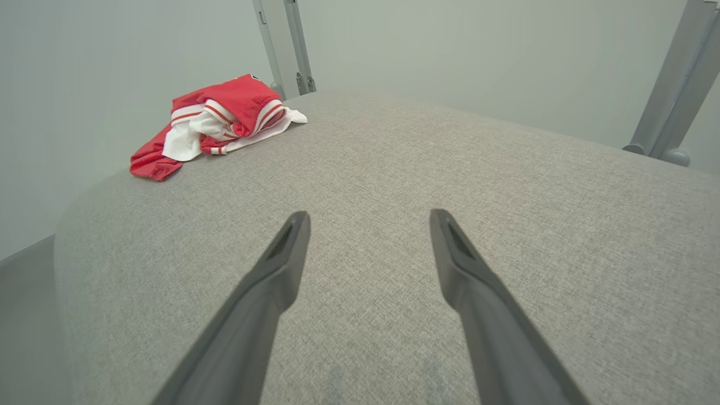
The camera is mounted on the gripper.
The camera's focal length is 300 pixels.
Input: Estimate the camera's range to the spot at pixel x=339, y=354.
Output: 16.7 centimetres
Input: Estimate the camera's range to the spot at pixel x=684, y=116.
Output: 46.6 centimetres
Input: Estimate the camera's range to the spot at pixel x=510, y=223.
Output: 21.9 centimetres
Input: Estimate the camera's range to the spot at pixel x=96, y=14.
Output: 67.5 centimetres
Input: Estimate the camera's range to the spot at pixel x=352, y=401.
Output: 15.0 centimetres
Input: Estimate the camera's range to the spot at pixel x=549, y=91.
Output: 58.5 centimetres
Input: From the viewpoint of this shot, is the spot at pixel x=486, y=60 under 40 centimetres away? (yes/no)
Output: no
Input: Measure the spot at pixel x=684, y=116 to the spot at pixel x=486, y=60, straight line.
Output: 34.9 centimetres
